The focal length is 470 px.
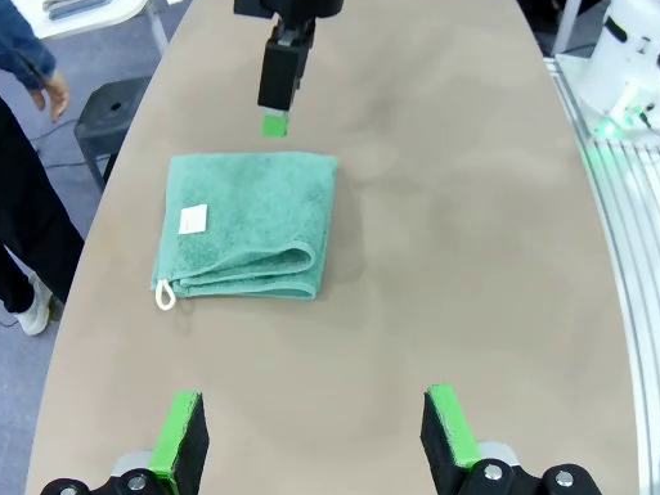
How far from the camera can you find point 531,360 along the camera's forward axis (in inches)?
15.79

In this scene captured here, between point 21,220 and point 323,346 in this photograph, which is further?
point 21,220

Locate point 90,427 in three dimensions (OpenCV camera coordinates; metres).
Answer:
(-0.232, 0.172, 0.386)

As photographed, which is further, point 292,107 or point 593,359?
point 292,107

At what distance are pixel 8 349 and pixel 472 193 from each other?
5.370ft

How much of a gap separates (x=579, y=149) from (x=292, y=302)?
1.349 ft

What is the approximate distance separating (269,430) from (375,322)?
139 mm

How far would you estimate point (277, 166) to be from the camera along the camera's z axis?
528mm

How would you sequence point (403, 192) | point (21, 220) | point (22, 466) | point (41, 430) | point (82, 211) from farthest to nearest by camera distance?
point (82, 211) > point (22, 466) > point (21, 220) > point (403, 192) > point (41, 430)

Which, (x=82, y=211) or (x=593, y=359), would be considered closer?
(x=593, y=359)

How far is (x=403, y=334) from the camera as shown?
0.422 meters

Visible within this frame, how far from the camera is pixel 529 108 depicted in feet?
1.887

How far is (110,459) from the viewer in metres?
0.369

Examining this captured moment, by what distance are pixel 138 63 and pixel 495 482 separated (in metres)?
2.512

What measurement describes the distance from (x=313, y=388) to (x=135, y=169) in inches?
14.13

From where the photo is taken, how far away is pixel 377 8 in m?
0.714

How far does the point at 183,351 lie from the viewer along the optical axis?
0.424 meters

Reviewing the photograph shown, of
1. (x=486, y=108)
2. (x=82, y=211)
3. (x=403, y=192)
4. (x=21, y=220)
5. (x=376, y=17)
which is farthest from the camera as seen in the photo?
(x=82, y=211)

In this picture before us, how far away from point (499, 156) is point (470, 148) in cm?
3.7

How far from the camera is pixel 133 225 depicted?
506 millimetres

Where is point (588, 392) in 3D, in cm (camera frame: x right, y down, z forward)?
(24.6, 13.3, 37.9)

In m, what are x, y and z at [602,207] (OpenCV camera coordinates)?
(0.433, -0.069, 0.655)

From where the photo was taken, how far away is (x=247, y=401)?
1.300 ft
